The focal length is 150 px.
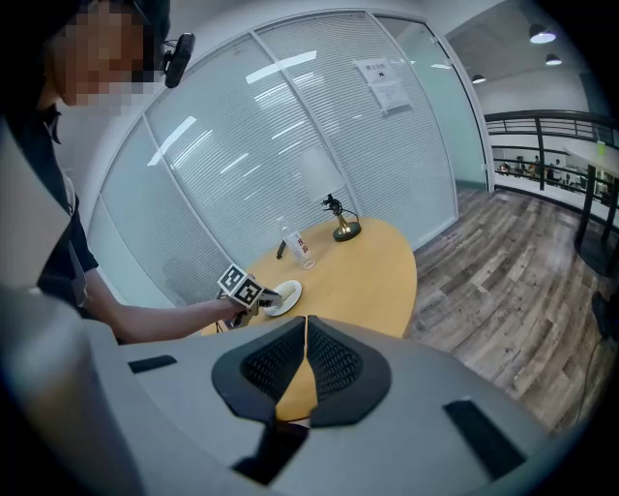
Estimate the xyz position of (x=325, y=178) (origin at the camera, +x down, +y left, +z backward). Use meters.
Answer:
(-0.243, -0.056, -0.492)

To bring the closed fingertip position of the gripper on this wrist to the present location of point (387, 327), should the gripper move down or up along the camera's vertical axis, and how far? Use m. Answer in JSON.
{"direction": "down", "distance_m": 0.107}

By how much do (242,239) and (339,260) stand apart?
2.817 feet

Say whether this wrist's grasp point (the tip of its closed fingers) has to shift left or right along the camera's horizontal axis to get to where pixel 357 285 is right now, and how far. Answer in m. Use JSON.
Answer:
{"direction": "right", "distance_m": 0.137}

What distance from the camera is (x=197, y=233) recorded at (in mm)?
1030

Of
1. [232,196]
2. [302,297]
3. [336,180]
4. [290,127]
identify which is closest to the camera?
[302,297]

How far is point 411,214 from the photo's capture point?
1.138 m

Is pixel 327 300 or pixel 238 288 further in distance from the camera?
pixel 327 300

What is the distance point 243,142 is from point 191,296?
152.6 cm

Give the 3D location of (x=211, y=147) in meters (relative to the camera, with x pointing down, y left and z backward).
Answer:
(-0.714, 0.711, -0.817)

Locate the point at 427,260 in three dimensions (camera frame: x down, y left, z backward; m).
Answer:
(0.120, -1.055, -1.093)

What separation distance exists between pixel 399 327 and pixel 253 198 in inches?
42.32

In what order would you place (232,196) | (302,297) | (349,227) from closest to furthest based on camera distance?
(302,297) → (349,227) → (232,196)

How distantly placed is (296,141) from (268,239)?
0.739 meters

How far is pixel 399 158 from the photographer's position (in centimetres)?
95.8

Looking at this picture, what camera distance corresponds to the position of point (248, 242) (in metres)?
1.099

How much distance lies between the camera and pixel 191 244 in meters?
1.055

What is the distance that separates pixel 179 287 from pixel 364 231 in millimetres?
1757

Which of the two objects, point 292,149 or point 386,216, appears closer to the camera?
point 292,149

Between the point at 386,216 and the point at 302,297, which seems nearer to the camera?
the point at 302,297

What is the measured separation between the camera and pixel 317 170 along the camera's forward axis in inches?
19.07

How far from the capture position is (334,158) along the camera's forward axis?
0.917 meters

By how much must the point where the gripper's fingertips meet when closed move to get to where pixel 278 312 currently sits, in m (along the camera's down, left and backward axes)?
(0.158, 0.095, -0.333)

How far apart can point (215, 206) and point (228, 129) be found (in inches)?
22.69

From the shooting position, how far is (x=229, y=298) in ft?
1.048

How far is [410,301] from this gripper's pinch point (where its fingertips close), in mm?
274

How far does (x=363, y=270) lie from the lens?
0.416 m
